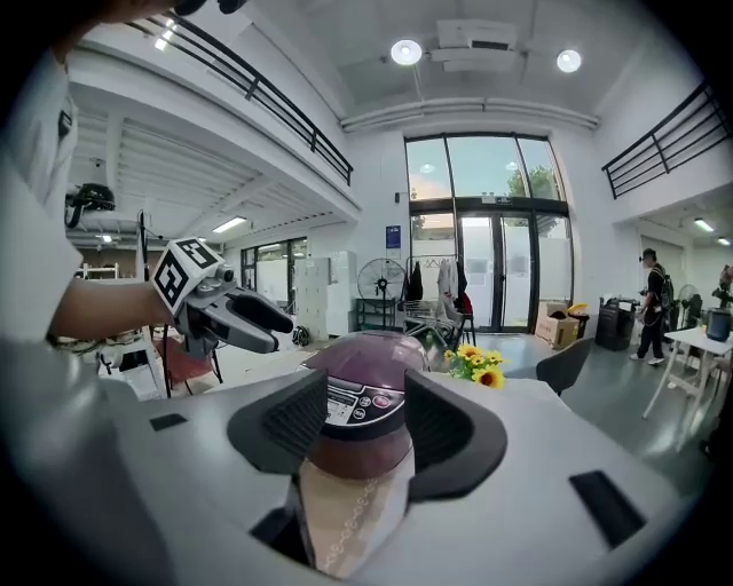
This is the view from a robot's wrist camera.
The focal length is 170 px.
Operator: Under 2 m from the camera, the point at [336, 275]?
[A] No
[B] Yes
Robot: A
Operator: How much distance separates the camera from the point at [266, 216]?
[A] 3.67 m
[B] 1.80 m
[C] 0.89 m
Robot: A
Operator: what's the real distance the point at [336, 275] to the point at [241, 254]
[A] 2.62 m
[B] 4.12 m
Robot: B
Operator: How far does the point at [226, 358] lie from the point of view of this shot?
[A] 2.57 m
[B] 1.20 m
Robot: A
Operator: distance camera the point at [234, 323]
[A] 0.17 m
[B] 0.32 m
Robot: A
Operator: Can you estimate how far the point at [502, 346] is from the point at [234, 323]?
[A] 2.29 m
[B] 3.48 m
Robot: B
